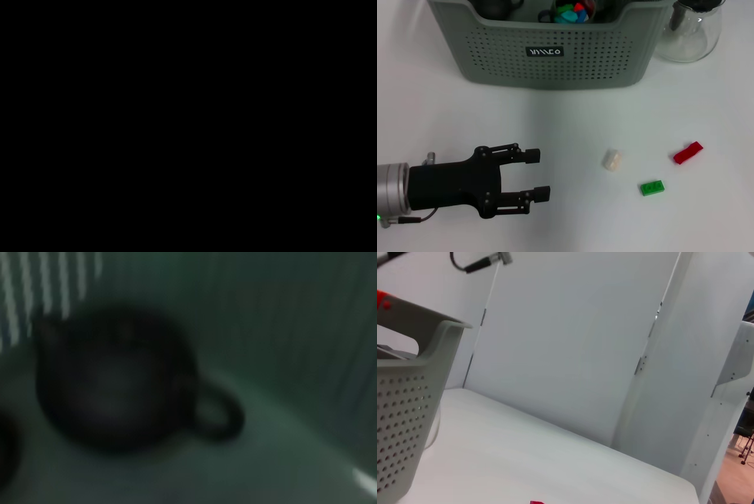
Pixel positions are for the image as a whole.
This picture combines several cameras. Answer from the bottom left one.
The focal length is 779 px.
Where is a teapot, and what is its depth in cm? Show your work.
Position in the image: (117, 379)
Edges: (129, 306), (146, 448)
Size in pixels = √((146 - 129)² + (448 - 306)²) = 143 px
Physical size ≈ 6.9 cm
Distance from the camera = focal length × physical size / size in pixels = 779 × 6.9 / 143 = 37.6 cm
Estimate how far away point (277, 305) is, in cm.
37.2
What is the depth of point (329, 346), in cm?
36.2
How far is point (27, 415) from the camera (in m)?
0.400
